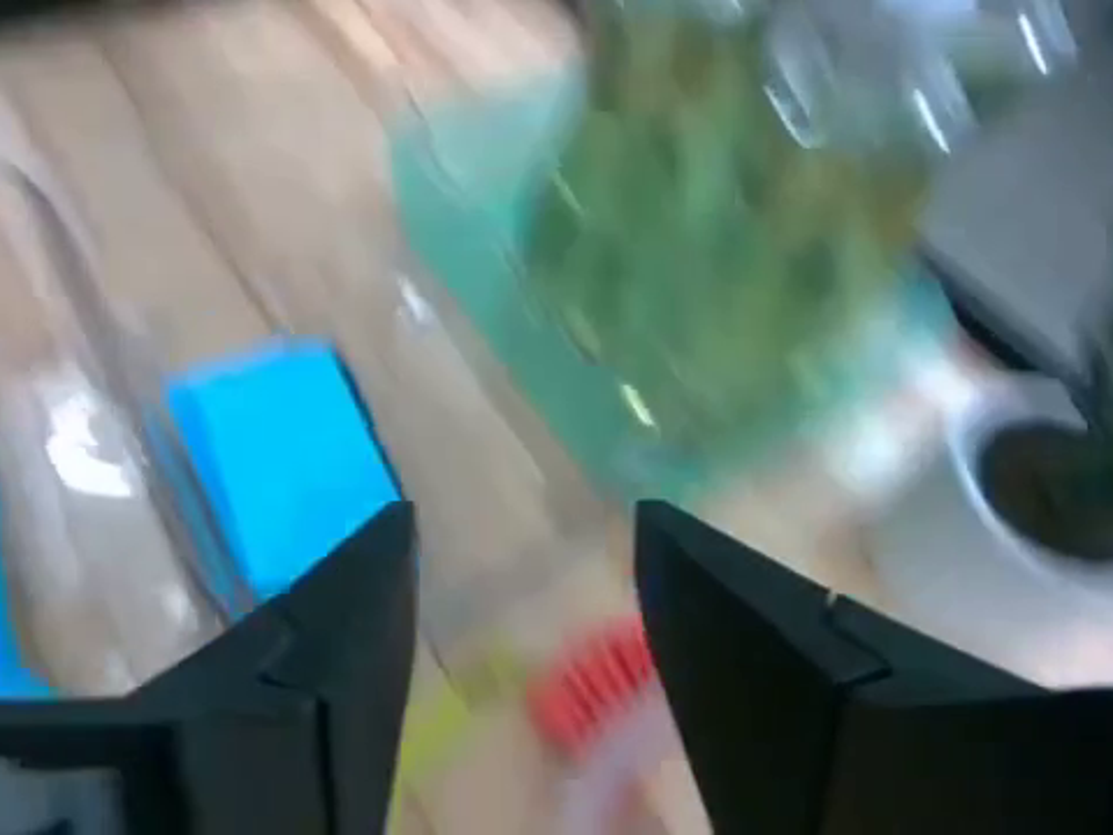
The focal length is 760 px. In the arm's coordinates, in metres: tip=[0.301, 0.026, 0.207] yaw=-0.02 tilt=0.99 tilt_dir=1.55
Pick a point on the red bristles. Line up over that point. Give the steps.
Red bristles: at (597, 680)
Going straight down, the gripper lands at: (498, 805)
Offset right in the picture ≈ 0.043 m
Offset up in the picture ≈ 0.048 m
Picture right, in the arm's axes = (cos(yaw), sin(yaw)) = (cos(-0.02), sin(-0.02)) = (1.000, -0.020)
Picture up, in the arm's axes = (-sin(yaw), cos(yaw)) = (0.020, 1.000)
Move = offset right · picture right + offset up · picture up = 0.043 · (1.000, -0.020) + 0.048 · (0.020, 1.000) = (0.044, 0.047) m
Target = tip + move = (0.301, 0.026) + (0.044, 0.047) = (0.345, 0.073) m
Length of the move = √(0.044² + 0.047²) = 0.064 m
Lined up to begin with (within 0.02 m)? 0.064 ≥ 0.02, so no
